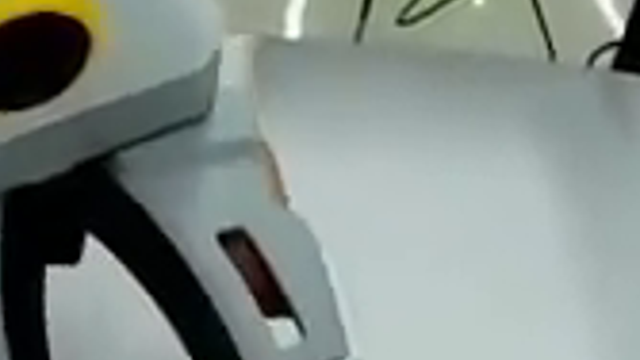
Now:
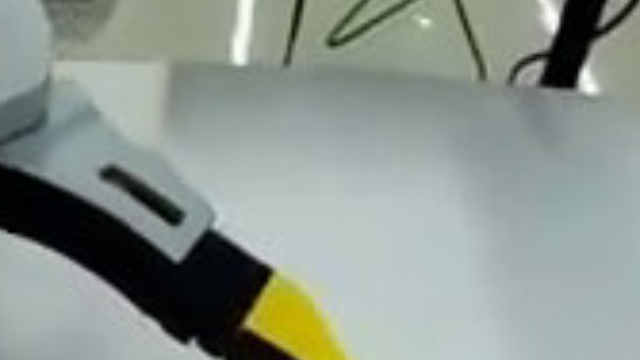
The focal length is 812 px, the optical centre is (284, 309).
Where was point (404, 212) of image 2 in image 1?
[488, 193]
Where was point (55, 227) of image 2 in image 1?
moved
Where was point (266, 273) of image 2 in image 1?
moved
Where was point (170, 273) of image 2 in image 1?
moved
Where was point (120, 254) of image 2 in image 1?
moved
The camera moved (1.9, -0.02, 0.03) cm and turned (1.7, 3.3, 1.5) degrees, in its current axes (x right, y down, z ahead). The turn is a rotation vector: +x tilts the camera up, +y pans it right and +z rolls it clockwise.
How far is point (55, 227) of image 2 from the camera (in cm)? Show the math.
In image 1: it moved, so can't triangulate
Estimated depth ≈ 22.0 cm
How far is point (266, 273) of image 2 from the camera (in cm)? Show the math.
In image 1: it moved, so can't triangulate
Estimated depth ≈ 21.9 cm
